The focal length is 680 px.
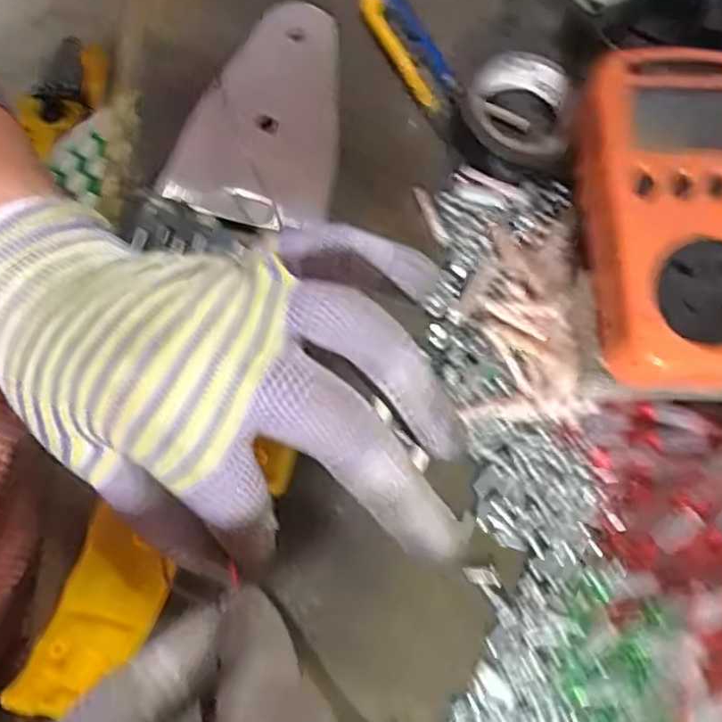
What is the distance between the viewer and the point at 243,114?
0.999ft

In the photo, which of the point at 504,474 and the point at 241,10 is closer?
the point at 504,474

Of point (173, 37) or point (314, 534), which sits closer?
point (314, 534)

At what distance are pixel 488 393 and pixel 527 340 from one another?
28 mm

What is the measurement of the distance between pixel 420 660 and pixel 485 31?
0.30 metres

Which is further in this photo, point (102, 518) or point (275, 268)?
point (102, 518)

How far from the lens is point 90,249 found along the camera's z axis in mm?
227

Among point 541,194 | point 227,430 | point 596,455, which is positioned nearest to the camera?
point 227,430

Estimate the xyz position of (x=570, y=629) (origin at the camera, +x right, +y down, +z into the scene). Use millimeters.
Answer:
(86, 110, 276)

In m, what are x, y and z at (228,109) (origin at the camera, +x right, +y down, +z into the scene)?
(-0.058, -0.111, 0.304)

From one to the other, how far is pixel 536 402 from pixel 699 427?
65mm

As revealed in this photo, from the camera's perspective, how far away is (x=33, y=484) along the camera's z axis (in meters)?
0.30

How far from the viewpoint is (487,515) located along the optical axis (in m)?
0.29

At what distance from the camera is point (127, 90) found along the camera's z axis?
0.33 metres

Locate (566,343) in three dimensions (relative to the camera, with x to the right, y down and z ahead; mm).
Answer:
(87, -7, 291)

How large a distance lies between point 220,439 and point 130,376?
3.0 cm

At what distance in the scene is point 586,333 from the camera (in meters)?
0.28

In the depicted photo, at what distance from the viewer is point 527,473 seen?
11.59 inches

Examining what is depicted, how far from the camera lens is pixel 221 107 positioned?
0.30 meters

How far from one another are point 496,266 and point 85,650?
22.9 centimetres

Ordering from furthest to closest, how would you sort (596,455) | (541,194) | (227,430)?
(541,194) → (596,455) → (227,430)

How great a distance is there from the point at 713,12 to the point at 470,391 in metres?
0.21

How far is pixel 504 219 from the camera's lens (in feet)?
1.05
